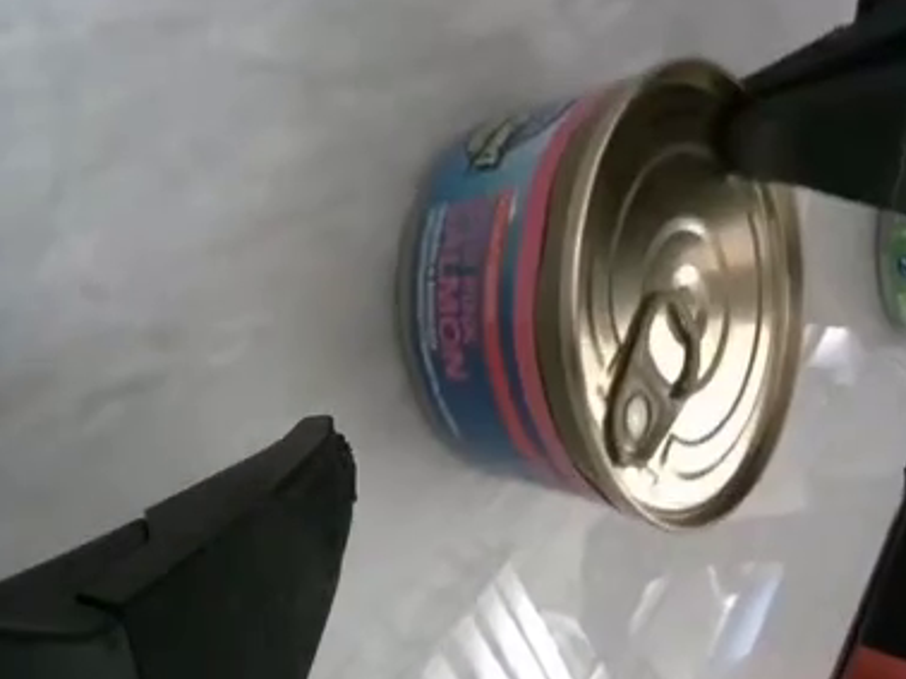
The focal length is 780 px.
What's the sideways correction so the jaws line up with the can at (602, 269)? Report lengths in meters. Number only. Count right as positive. -0.003
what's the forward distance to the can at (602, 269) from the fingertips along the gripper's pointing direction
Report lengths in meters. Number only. 0.019
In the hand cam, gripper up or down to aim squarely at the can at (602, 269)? up
